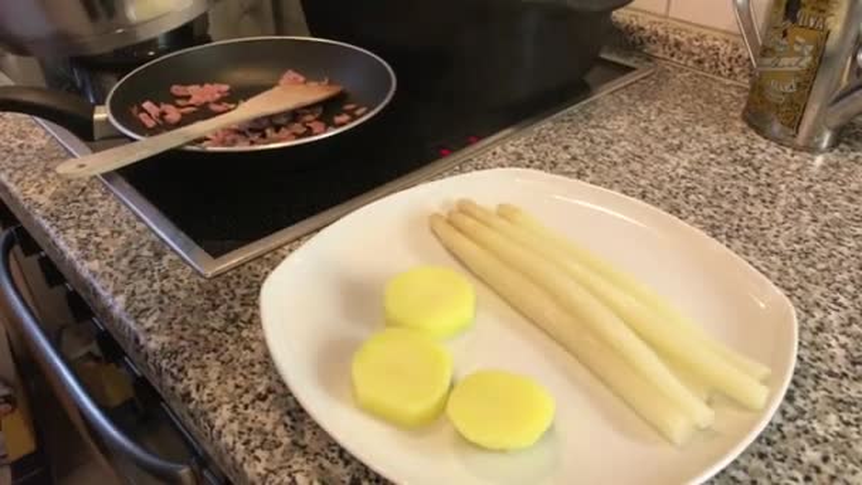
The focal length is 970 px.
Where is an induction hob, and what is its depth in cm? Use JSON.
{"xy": [323, 173], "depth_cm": 77.9}
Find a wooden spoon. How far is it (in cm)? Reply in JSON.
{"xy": [200, 129], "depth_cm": 74.5}
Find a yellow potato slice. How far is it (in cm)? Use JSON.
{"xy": [501, 410], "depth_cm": 52.9}
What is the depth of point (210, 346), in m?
0.61
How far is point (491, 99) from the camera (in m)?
0.85
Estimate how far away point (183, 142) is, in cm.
72.4
